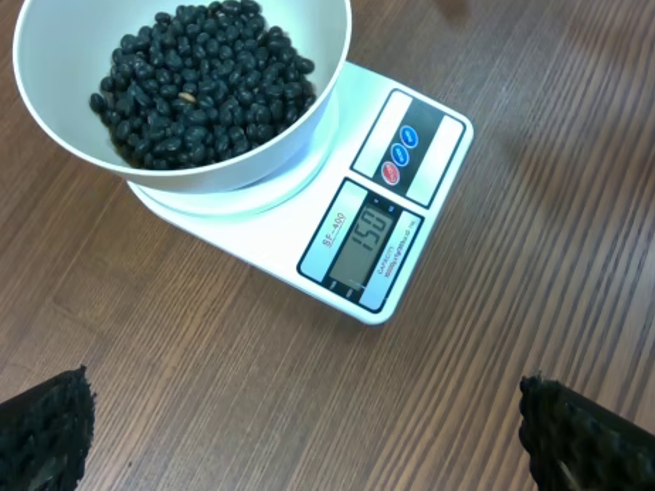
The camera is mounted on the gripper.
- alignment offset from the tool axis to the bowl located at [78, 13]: left: 0.134 meters, up: 0.072 meters
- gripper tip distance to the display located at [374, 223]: 0.195 meters
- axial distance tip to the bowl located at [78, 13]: 0.215 meters
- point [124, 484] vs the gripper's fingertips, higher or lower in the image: lower
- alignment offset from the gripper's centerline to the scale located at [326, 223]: right: 0.006 meters, down: 0.043 meters
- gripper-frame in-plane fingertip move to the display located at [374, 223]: right: 0.035 meters, down: 0.045 meters
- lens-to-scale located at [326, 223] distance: 0.279 meters
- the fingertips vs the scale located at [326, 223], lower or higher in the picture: lower
